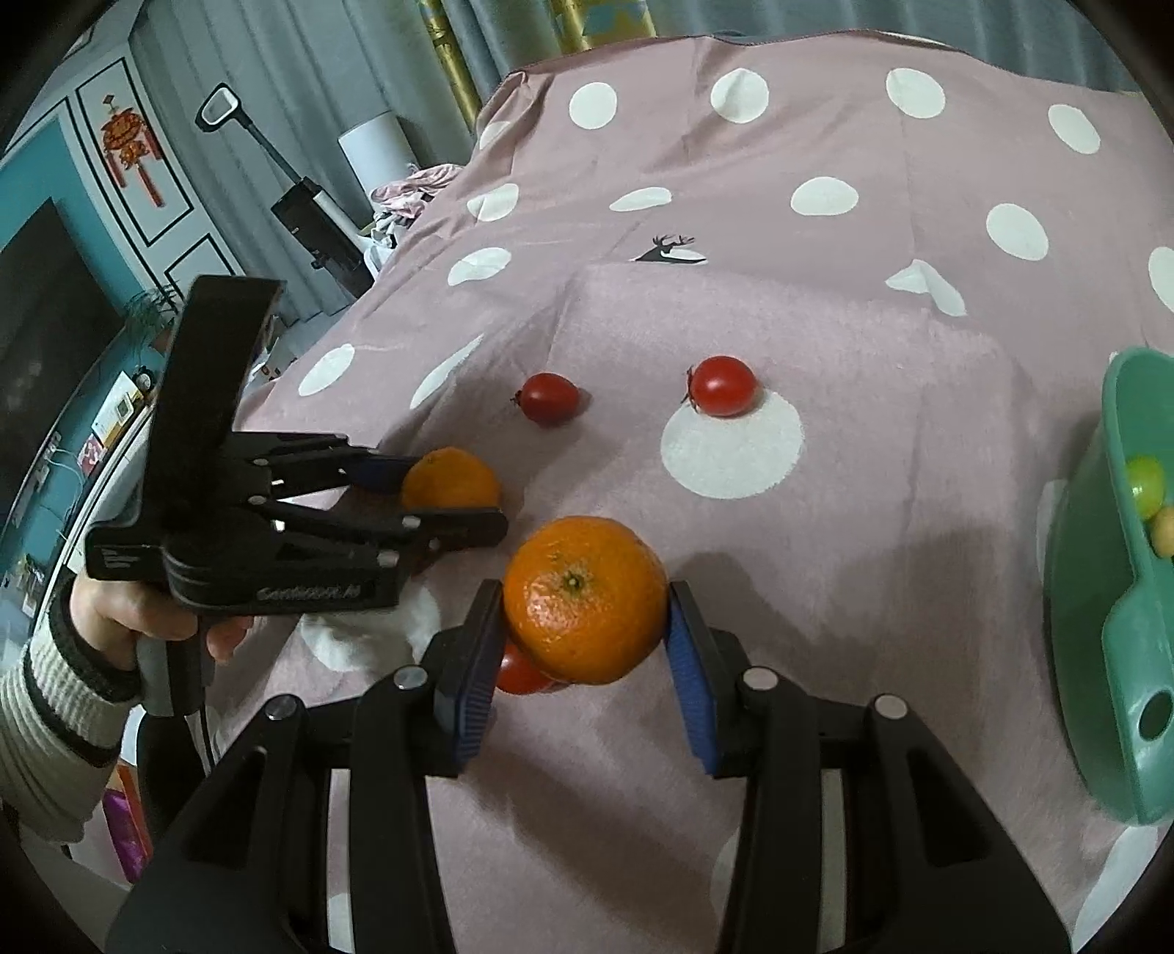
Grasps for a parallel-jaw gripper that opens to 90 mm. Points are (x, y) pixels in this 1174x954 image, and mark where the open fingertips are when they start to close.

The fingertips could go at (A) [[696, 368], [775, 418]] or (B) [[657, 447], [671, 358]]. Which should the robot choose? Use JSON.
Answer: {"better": "A", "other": "misses"}

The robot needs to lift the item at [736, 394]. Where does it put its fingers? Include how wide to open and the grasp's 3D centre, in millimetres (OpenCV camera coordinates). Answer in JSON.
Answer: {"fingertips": [[660, 379], [794, 396]], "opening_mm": 71, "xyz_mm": [70, -47, 219]}

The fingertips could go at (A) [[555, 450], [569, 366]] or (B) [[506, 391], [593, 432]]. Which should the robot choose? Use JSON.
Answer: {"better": "A", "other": "blocked"}

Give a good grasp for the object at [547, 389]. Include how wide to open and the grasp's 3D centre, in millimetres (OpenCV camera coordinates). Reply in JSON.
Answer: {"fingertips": [[503, 425], [585, 376]], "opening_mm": 54, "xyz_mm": [-25, -45, 250]}

